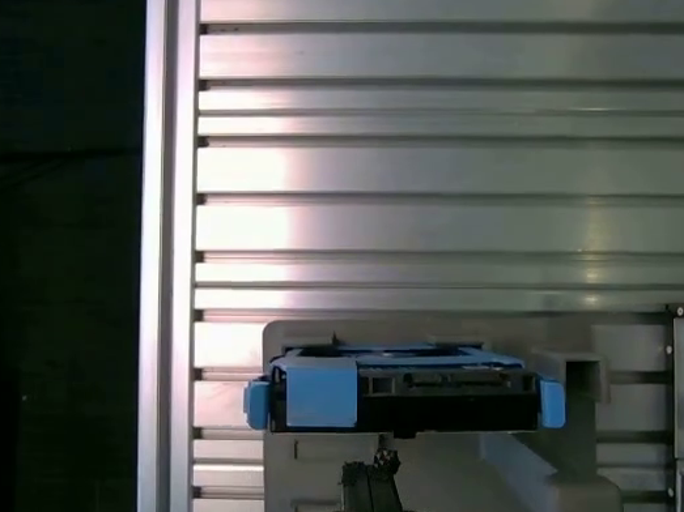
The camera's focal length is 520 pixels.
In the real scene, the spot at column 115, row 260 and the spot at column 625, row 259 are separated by 1.08 m, point to point.
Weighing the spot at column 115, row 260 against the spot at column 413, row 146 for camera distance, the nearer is the spot at column 413, row 146.
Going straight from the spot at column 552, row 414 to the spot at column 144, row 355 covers 0.27 m.
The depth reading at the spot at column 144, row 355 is 0.35 m.
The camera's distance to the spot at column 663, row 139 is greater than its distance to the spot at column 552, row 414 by 0.17 m.
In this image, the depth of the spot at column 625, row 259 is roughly 0.35 m.
